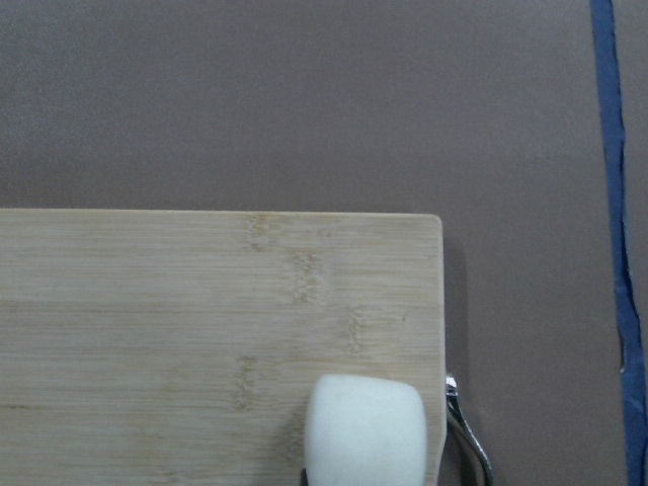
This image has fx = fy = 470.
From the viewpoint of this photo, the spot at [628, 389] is 18.5 cm away.
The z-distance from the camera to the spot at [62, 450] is 16.8 cm.
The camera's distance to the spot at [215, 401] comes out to 16.9 cm.
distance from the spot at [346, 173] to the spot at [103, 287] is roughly 10.5 cm
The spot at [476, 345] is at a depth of 18.8 cm.
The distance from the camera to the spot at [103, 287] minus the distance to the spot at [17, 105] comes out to -2.9 cm.
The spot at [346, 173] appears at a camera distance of 19.8 cm.
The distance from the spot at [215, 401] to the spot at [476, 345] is 10.3 cm.
